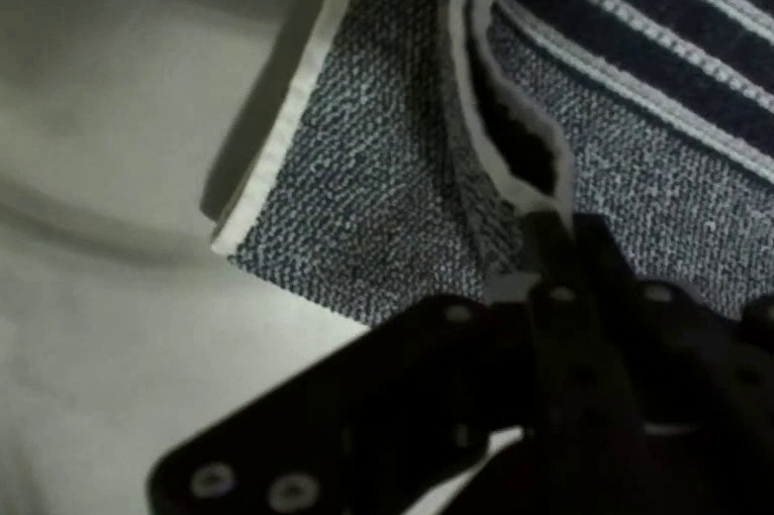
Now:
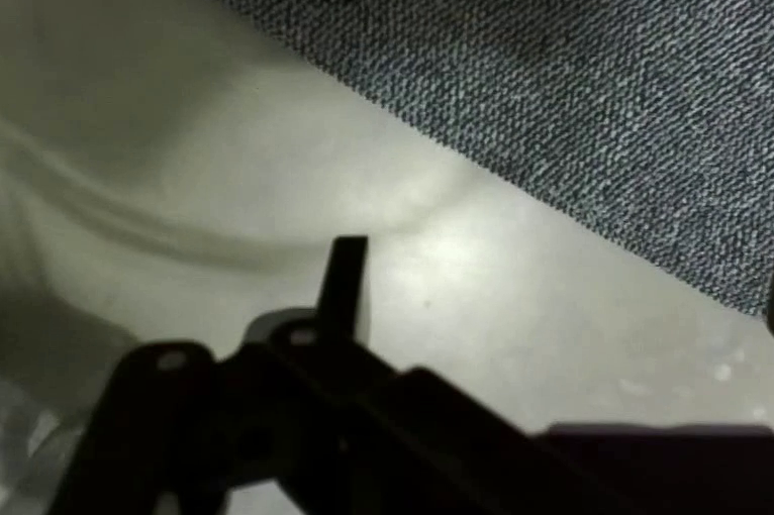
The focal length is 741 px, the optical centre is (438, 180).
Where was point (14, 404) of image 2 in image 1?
out of view
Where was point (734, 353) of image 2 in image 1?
out of view
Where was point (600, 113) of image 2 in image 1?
hidden
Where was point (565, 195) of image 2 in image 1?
hidden
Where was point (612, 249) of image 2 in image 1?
hidden
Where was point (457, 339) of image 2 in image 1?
out of view
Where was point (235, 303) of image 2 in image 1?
out of view
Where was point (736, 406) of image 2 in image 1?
out of view
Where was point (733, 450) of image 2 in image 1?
on the gripper
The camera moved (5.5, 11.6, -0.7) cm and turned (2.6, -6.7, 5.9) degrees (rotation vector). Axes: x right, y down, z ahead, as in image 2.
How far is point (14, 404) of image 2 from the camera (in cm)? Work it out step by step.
Same point in image 1: out of view, so can't triangulate
Depth ≈ 29.7 cm
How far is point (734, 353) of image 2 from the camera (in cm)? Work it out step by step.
Same point in image 1: out of view, so can't triangulate
Depth ≈ 33.6 cm
